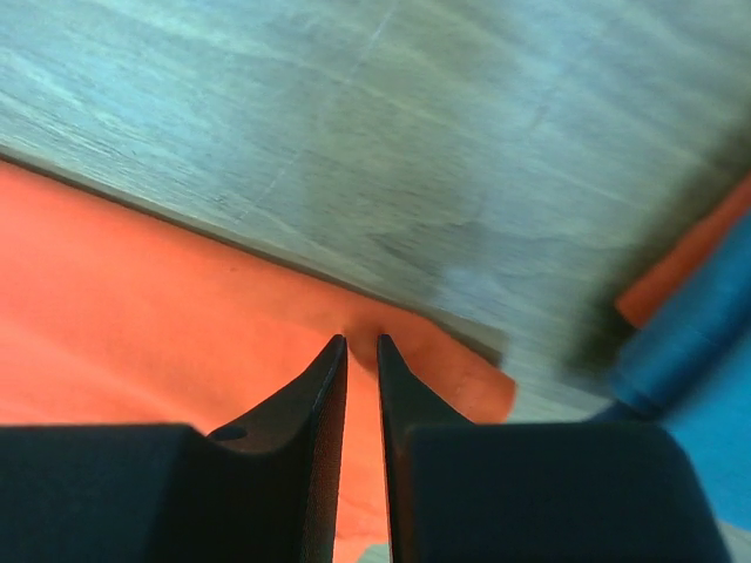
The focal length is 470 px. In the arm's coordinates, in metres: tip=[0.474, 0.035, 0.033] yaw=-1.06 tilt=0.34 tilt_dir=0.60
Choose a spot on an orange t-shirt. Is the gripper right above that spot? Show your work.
Orange t-shirt: at (142, 294)
Going straight down, the gripper lands at: (362, 334)
Gap right in the picture: about -0.073 m
Gap up in the picture: about 0.012 m
Picture right, in the arm's axes = (cos(yaw), sin(yaw)) = (cos(-1.06), sin(-1.06)) = (0.489, -0.872)
Picture up, in the arm's axes = (-sin(yaw), cos(yaw)) = (0.872, 0.489)
Move = gap right * picture right + gap up * picture up = -0.073 * (0.489, -0.872) + 0.012 * (0.872, 0.489) = (-0.025, 0.070) m
Goal = tip + move = (0.474, 0.035) + (-0.025, 0.070) = (0.449, 0.105) m
Distance to move = sqrt((-0.025)^2 + 0.070^2) = 0.074 m
Lined up (within 0.02 m)? 0.074 >= 0.02, so no
